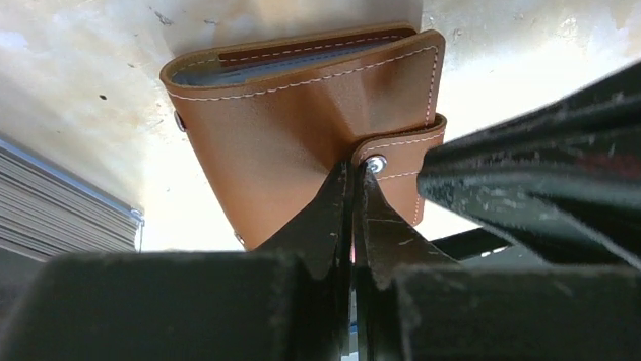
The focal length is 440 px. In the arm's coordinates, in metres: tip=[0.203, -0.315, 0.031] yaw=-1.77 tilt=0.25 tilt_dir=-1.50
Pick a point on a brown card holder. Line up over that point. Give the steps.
Brown card holder: at (292, 103)
Going straight down, the gripper lands at: (339, 136)
Error right in the image ≈ -0.016 m
Error up in the image ≈ 0.034 m
Image right, in the arm's axes = (cos(yaw), sin(yaw)) = (cos(-1.77), sin(-1.77)) = (-0.198, -0.980)
Image up, in the arm's axes = (-sin(yaw), cos(yaw)) = (0.980, -0.198)
Move = error right · image right + error up · image up = -0.016 · (-0.198, -0.980) + 0.034 · (0.980, -0.198) = (0.036, 0.009) m
New position = tip + move = (0.203, -0.315) + (0.036, 0.009) = (0.239, -0.306) m
Distance to move = √(0.036² + 0.009²) = 0.037 m
Lined up before the move (within 0.02 m)? 0.037 ≥ 0.02, so no
